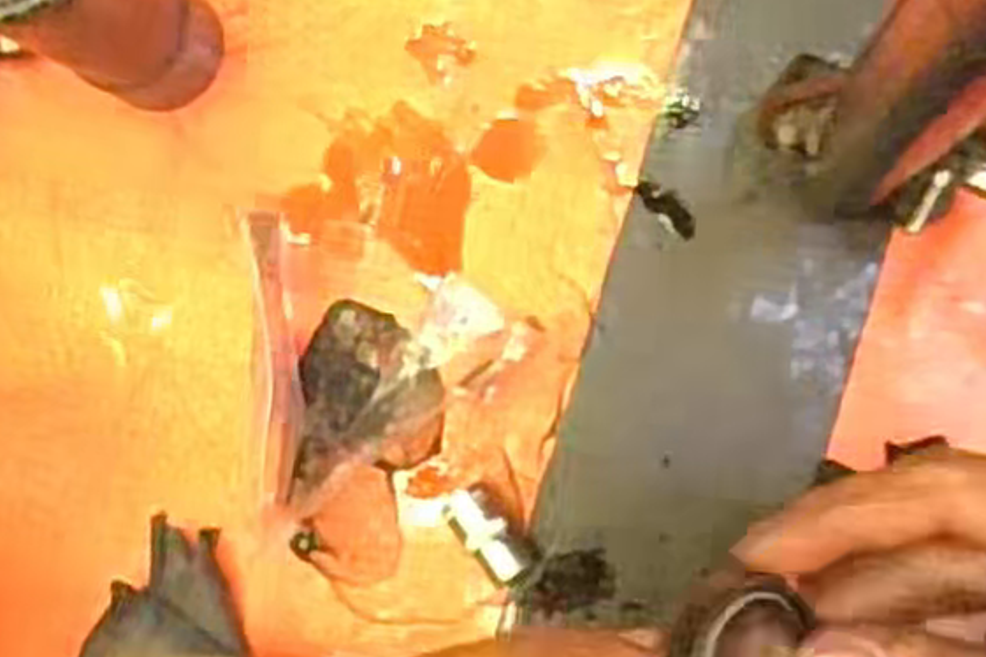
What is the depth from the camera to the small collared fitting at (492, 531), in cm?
51.1
